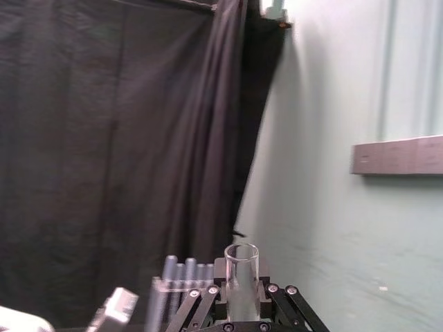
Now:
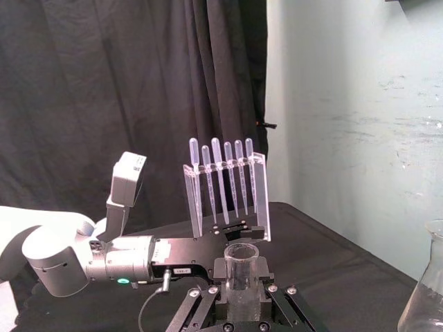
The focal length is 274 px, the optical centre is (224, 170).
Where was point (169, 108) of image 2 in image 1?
[150, 195]
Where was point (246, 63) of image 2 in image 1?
[232, 180]
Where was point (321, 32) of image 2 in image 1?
[299, 171]
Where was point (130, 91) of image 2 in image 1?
[120, 170]
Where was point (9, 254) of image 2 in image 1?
out of view
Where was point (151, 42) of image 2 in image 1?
[154, 134]
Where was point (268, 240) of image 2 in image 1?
out of view
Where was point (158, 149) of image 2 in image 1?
[128, 229]
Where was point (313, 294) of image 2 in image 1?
out of view
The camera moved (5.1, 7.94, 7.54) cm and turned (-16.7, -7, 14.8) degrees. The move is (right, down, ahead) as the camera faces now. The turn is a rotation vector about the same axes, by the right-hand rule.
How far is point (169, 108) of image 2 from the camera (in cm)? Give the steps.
Same point in image 1: (150, 195)
Lens distortion: small
Corrected for the turn = (150, 195) rotated by (16.7, 7, -14.8) degrees = (183, 129)
Disparity in y = 129 - 108 = 21 px
Pixels from centre = 129 - 170 = -41 px
Depth = (focal length * move down - pixels from centre * move ahead) / disparity = (274 * 7.94 - (-41) * 7.54) / 21 = (2175.56 - (-309.14)) / 21 = 2484.7 / 21 = 118.3 cm
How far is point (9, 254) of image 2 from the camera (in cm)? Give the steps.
Same point in image 1: out of view, so can't triangulate
Depth: about 34.2 cm
